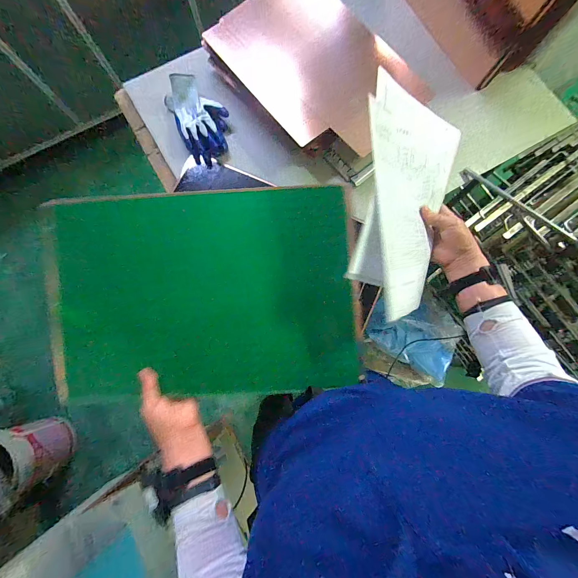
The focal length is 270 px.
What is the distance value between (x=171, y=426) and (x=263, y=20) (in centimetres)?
98.5

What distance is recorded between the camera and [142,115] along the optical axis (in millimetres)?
736

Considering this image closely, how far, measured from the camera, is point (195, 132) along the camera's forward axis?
0.675 metres

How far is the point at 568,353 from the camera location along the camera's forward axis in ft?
2.458

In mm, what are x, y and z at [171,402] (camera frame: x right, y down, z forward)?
(-193, 187, 448)

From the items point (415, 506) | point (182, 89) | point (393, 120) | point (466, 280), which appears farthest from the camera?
point (182, 89)

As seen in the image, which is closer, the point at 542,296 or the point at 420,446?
the point at 420,446

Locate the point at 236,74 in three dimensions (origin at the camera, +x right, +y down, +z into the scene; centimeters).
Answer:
(-13.4, -54.1, 68.9)

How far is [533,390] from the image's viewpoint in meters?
0.301

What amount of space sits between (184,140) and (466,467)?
0.839 meters

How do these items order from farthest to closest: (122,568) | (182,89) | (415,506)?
(122,568) > (182,89) > (415,506)

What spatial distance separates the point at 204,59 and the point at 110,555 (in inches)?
55.55

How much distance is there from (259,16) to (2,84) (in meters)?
0.625

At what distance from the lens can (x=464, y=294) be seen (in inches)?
18.52

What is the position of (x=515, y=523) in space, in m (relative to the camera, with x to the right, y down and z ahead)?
(0.237, 0.246, 0.285)

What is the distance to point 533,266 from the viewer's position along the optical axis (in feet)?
2.318

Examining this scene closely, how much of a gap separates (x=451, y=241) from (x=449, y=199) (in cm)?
96.1

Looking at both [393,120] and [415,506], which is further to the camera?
[393,120]

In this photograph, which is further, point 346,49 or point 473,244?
point 346,49

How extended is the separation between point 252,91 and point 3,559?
1.293 meters

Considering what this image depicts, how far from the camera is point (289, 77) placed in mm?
719

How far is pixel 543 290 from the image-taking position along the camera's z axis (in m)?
0.704

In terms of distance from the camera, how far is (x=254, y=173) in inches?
28.06
